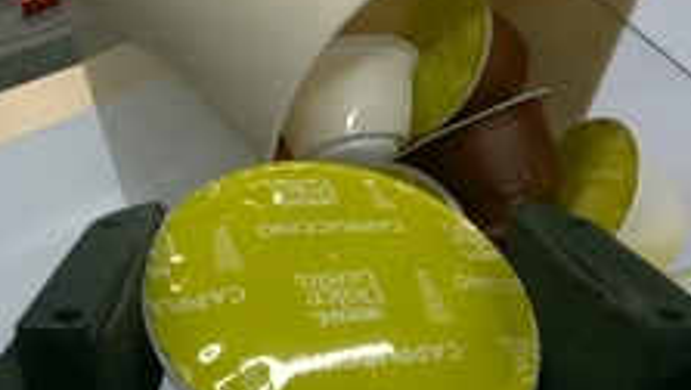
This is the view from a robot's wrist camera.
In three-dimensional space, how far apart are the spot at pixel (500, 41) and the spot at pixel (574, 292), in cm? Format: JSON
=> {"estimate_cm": 14.9}
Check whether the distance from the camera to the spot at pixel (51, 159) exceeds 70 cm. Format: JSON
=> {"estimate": false}
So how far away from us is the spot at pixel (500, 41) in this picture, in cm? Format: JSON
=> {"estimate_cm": 21.9}
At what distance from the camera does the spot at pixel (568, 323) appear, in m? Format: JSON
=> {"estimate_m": 0.087}
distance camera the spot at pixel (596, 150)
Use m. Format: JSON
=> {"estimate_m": 0.202}
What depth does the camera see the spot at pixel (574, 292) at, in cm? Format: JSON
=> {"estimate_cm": 8.5}
